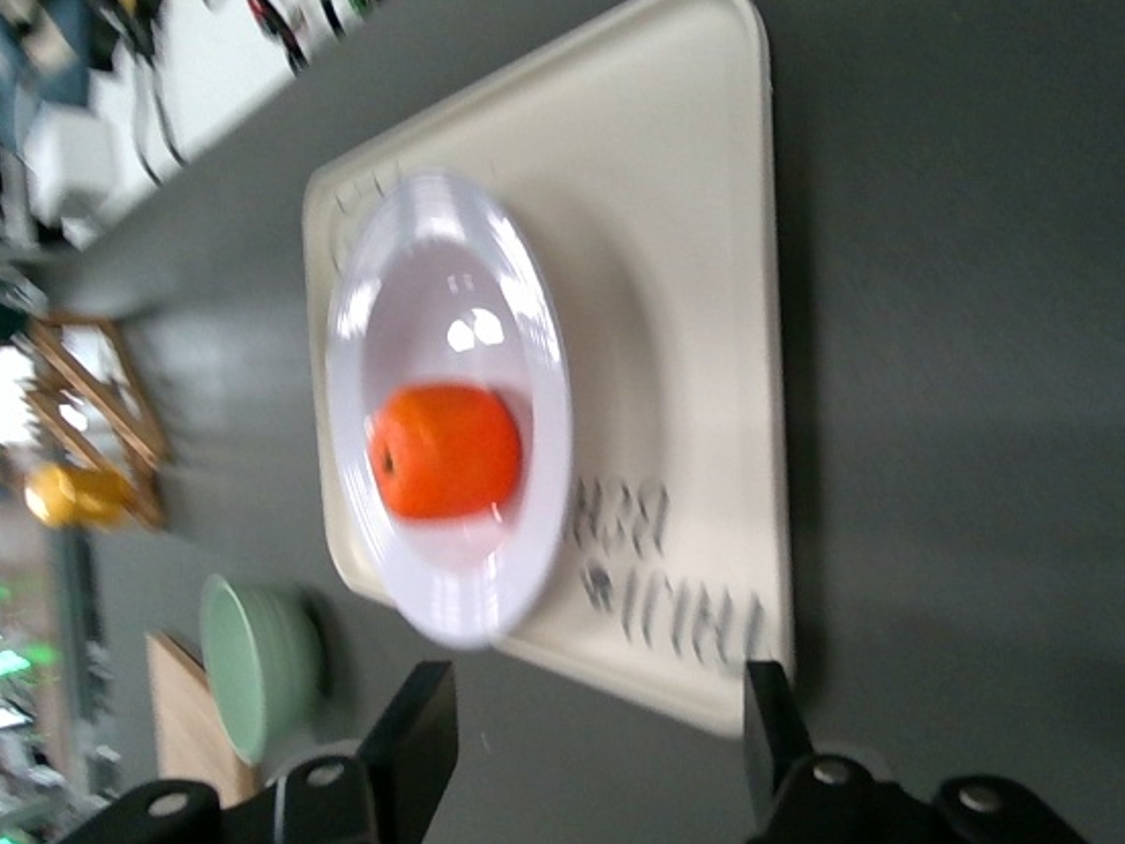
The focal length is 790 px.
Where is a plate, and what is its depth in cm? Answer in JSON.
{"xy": [438, 297], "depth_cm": 42.3}
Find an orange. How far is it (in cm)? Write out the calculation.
Position in the image: (444, 444)
Opposite edges: (369, 452), (519, 452)
Size in pixels = 519 - 369 = 150 px
Physical size ≈ 6.7 cm
Depth = focal length * physical size / size in pixels = 790 * 6.7 / 150 = 35.3 cm
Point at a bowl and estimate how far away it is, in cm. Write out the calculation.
Position in the image: (263, 653)
Opposite edges: (261, 584), (261, 759)
Size in pixels = 759 - 584 = 175 px
Physical size ≈ 12.3 cm
Depth = focal length * physical size / size in pixels = 790 * 12.3 / 175 = 55.5 cm
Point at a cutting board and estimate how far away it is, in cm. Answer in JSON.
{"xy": [194, 749], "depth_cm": 85.4}
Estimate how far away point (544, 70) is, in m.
0.335
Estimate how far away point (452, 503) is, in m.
0.352
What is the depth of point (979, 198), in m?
0.216
